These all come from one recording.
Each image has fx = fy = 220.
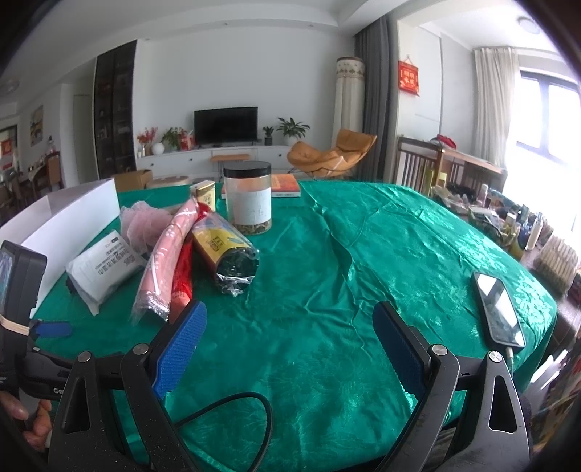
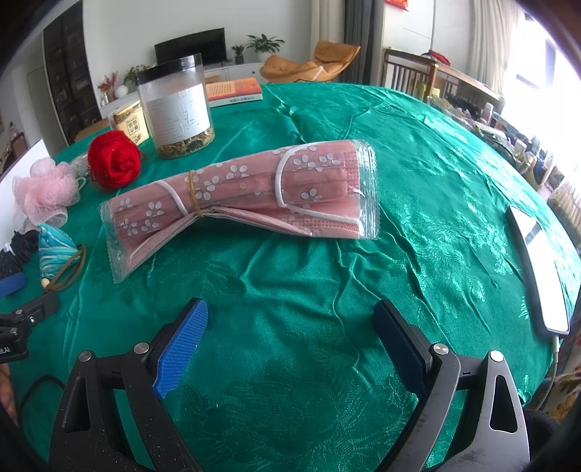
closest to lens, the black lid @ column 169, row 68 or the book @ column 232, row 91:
black lid
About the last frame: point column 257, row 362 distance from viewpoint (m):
0.1
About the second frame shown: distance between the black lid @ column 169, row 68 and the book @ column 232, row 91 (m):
0.3
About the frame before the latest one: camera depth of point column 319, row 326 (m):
0.2
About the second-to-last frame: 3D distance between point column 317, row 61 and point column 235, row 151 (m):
1.7
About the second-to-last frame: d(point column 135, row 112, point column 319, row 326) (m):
3.4
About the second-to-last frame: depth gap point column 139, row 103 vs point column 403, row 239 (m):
1.7
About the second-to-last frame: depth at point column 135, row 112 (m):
2.2
